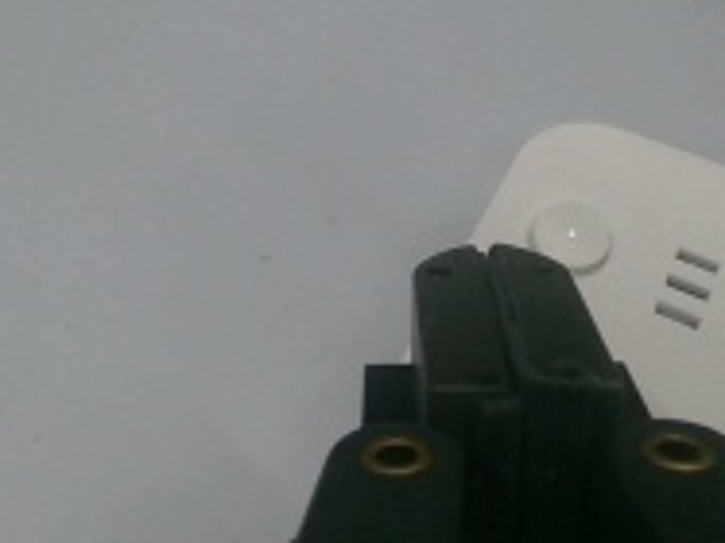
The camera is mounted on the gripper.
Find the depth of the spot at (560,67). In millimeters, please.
approx. 223 mm
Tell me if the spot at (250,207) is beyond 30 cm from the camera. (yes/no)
no
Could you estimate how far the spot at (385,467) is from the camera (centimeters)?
approx. 7.0 cm
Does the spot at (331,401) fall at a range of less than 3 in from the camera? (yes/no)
no
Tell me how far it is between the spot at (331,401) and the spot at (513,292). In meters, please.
approx. 0.085 m
